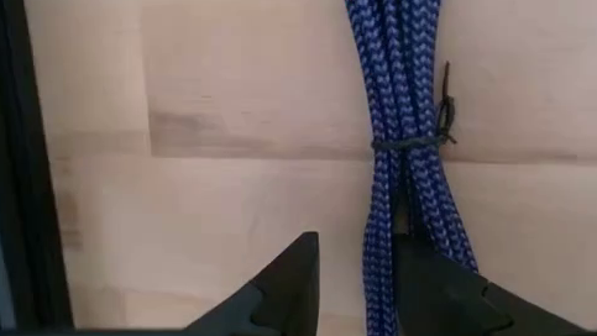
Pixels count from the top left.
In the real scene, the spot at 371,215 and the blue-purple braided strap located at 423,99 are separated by 3.1 cm, point to point.
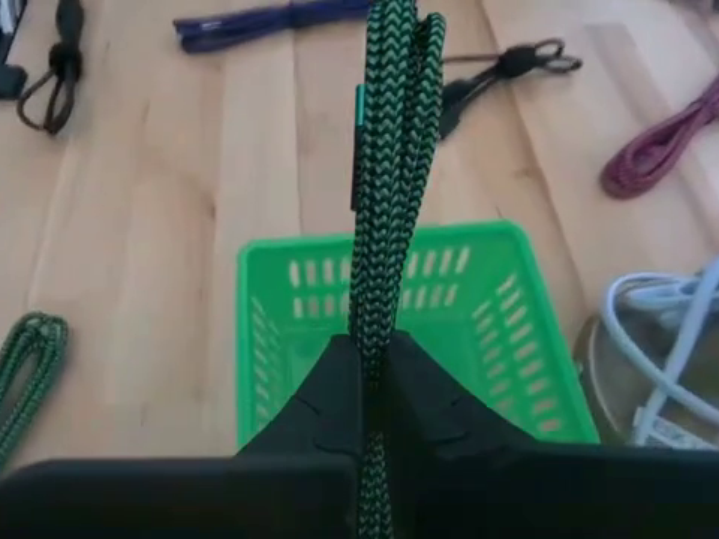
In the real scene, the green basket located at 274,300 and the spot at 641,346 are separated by 14.6 cm, point to point.
